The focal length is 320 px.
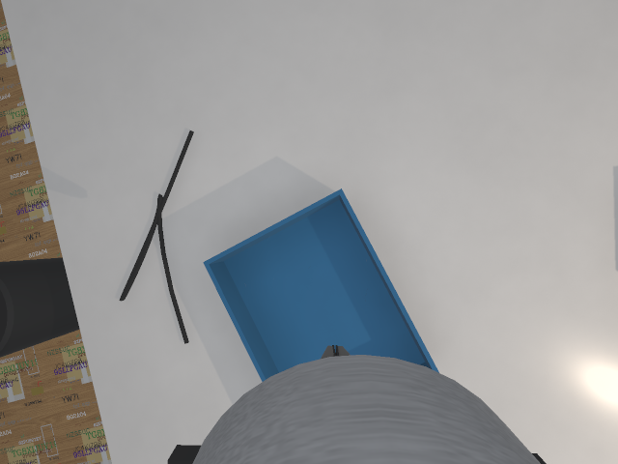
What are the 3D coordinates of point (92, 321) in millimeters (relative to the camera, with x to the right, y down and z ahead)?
(-197, 81, 290)

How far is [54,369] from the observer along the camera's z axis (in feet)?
3.28

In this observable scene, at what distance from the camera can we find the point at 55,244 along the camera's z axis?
100.8 centimetres

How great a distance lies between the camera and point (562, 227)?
255mm

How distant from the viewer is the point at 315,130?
10.81 inches

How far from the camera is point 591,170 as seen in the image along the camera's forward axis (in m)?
0.25

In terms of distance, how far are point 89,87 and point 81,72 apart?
0.055ft

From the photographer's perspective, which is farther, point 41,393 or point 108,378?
point 41,393

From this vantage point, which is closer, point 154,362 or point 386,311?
point 386,311

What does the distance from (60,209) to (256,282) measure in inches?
7.75

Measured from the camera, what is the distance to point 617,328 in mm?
250

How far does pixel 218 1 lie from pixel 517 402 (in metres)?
0.42

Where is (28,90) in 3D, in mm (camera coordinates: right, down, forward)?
(-264, -133, 300)

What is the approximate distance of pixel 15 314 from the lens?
280 mm

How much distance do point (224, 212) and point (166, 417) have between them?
0.618 feet

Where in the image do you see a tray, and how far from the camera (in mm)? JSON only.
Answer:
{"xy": [313, 292], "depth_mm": 269}

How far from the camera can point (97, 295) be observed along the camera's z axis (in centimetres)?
29.0
